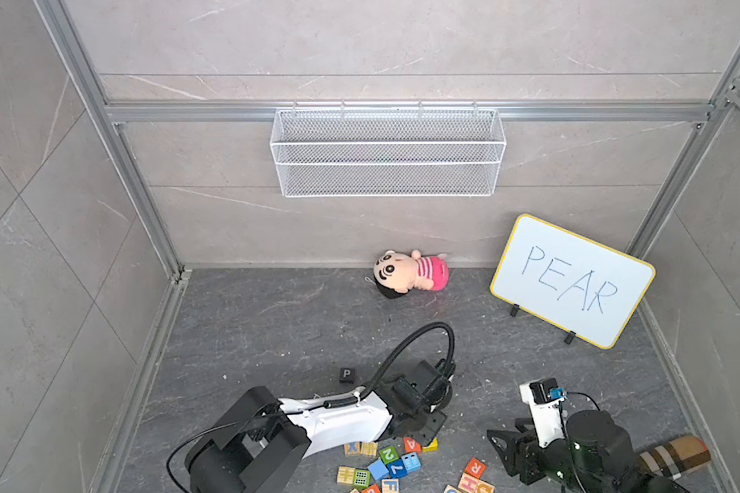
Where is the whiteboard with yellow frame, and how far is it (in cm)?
(591, 289), 102.5 cm
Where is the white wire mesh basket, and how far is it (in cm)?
(450, 159), 95.5 cm
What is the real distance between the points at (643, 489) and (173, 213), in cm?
108.1
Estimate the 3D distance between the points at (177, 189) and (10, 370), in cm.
52.5
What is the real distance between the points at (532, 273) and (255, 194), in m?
0.658
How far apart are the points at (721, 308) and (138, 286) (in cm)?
126.0
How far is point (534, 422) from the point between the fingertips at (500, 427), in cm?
10.3
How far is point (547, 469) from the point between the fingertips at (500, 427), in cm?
12.0
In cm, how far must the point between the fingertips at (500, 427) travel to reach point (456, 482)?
16.7
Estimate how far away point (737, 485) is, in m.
0.924
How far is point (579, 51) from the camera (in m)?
0.867
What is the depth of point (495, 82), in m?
0.908
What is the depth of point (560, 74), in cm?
89.5
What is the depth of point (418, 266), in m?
1.143
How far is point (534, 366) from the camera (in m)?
1.049
